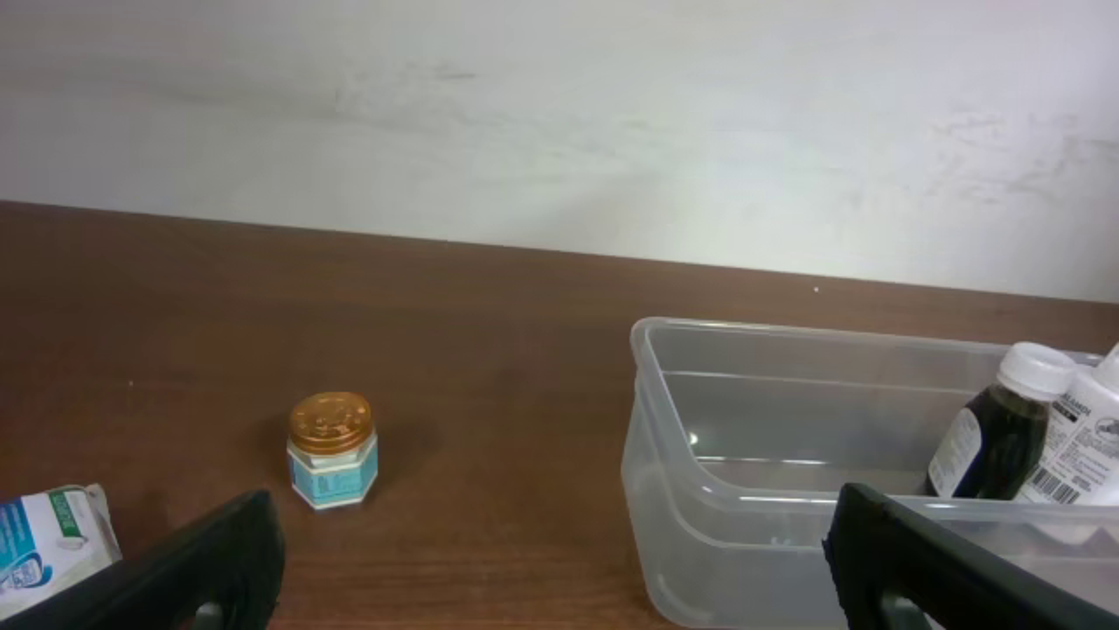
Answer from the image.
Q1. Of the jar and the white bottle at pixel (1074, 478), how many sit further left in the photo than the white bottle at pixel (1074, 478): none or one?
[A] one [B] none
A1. [A]

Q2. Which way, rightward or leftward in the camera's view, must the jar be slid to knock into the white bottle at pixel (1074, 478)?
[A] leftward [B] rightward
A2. [B]

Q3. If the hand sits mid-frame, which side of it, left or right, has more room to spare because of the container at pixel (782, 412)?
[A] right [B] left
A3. [B]

